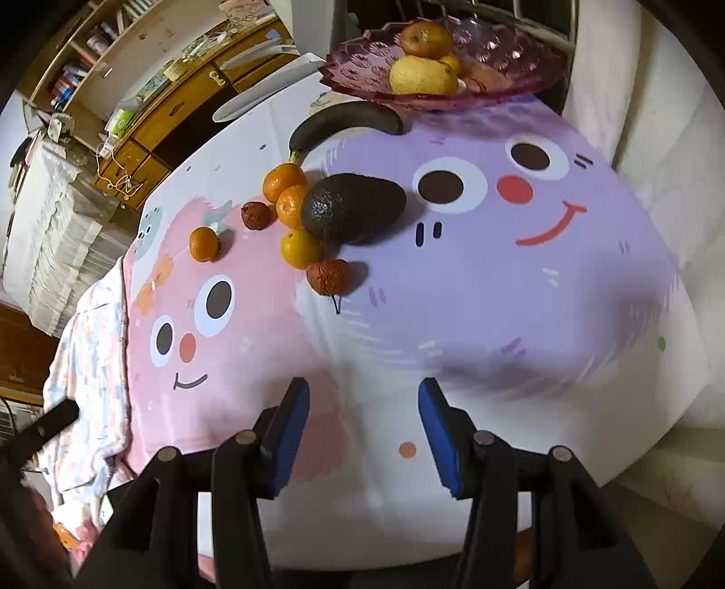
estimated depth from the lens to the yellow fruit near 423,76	19.3 cm
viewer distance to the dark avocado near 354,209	19.2 cm
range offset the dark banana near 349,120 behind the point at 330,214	6.8 cm
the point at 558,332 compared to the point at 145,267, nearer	The point at 558,332
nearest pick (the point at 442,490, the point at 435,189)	The point at 442,490
